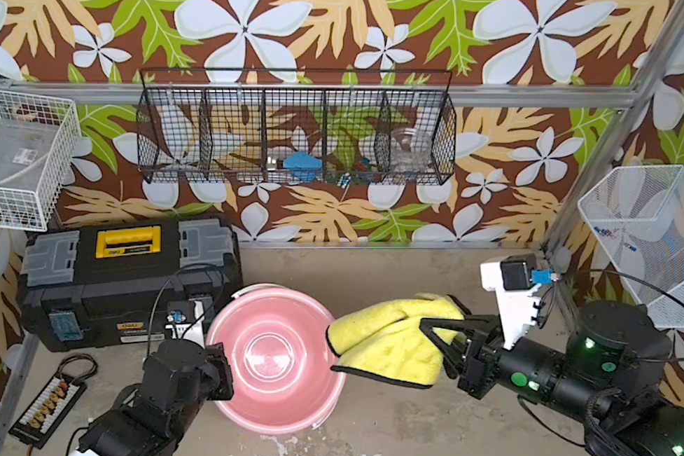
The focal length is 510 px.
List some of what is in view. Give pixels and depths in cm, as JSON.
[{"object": "white wire basket", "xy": [3, 158], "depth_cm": 87.0}, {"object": "blue item in basket", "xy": [302, 165], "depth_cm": 96.2}, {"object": "black wire basket", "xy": [266, 125], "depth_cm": 98.7}]
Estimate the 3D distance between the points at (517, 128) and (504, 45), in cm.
18.3
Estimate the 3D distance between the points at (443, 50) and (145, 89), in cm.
53.4
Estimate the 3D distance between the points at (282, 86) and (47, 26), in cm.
41.2
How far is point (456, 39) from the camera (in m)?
0.891
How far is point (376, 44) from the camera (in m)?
0.893
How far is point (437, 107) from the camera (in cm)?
95.0
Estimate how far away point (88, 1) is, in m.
0.838
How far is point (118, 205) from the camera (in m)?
1.181
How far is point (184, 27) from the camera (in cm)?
87.2
